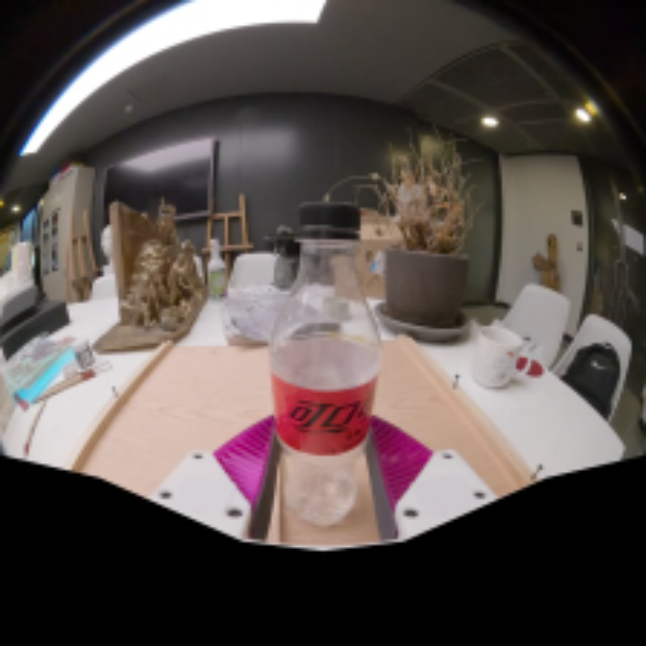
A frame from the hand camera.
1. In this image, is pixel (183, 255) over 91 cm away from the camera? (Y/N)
N.
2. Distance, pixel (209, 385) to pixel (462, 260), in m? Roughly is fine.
0.58 m.
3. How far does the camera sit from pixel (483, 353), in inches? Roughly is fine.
14 in.
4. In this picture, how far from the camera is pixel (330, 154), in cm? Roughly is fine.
223 cm.
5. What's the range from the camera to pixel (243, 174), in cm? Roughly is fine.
213 cm.
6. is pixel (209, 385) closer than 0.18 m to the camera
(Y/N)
N.
